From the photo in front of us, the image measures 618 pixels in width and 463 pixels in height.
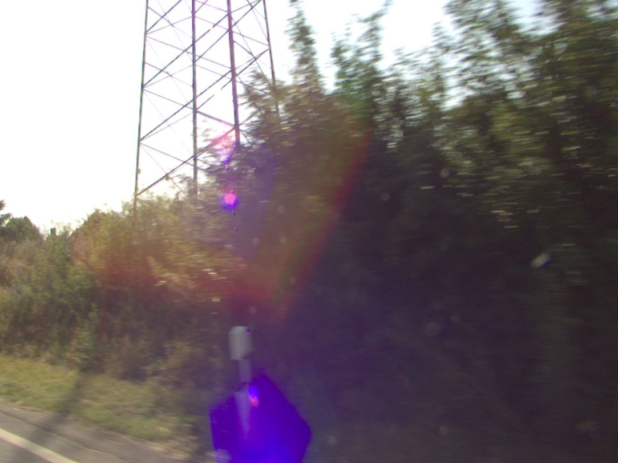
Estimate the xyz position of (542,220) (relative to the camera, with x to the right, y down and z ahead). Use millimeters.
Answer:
(2200, -90, 5721)

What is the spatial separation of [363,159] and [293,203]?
31.1 inches

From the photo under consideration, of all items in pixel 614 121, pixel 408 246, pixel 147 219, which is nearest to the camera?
pixel 614 121

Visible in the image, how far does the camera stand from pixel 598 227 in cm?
513

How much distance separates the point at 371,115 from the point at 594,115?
1.93 metres

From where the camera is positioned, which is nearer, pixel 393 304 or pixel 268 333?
pixel 393 304

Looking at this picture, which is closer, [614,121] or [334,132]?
[614,121]

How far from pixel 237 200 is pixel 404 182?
71.7 inches

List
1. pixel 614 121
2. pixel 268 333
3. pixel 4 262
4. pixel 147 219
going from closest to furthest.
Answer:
pixel 614 121 → pixel 268 333 → pixel 147 219 → pixel 4 262

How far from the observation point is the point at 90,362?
8161mm

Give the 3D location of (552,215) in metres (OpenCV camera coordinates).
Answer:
(1.94, -0.12, 4.85)

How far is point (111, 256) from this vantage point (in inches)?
419

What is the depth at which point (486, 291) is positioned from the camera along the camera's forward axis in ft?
18.7

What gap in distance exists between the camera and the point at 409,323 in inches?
202

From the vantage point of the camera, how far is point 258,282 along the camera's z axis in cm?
573

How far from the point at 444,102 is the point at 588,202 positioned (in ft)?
6.45

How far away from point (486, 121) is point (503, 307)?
1.68 meters

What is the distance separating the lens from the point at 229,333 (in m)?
7.10

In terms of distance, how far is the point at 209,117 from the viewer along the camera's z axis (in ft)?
18.5

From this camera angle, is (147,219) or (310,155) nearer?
(310,155)

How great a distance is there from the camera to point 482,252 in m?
5.94

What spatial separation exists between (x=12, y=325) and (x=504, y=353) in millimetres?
9759

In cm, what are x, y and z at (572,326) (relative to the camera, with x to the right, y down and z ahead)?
(183, 65, 420)
